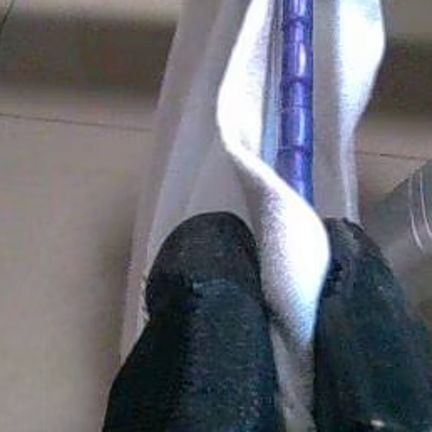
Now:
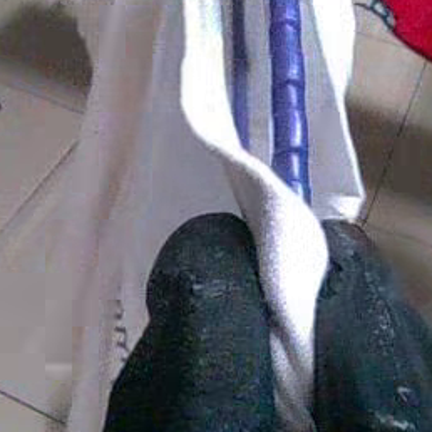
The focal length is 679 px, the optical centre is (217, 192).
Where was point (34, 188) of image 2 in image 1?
out of view
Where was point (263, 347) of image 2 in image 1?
on the gripper
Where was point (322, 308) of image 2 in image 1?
on the gripper
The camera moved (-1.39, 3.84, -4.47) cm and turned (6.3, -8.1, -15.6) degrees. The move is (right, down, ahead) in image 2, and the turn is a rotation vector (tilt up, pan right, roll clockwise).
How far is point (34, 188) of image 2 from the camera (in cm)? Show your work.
Match in image 1: out of view, so can't triangulate
Depth ≈ 120.9 cm
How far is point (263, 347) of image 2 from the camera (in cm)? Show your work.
Match in image 1: it moves with the camera, so can't triangulate
Depth ≈ 6.5 cm
